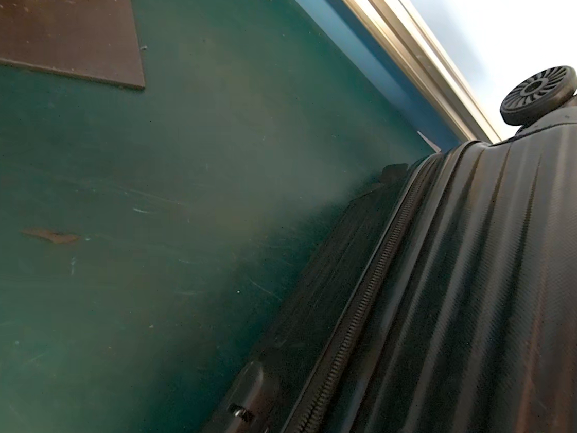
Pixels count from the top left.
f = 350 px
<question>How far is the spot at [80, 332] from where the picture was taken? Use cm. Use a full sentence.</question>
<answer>Along the camera's viewing axis, the spot at [80, 332] is 20.9 cm out.</answer>
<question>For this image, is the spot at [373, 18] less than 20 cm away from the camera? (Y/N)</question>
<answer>N</answer>
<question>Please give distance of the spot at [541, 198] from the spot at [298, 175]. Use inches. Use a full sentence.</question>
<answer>A string stretched from the spot at [541, 198] to the spot at [298, 175] would measure 7.5 in.</answer>
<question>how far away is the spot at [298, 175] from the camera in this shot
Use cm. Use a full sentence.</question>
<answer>The camera is separated from the spot at [298, 175] by 29.7 cm.</answer>
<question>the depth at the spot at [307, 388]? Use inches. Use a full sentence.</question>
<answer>The depth of the spot at [307, 388] is 6.0 in.</answer>
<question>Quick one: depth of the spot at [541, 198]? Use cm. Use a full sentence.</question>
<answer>The spot at [541, 198] is at a depth of 14.4 cm.</answer>
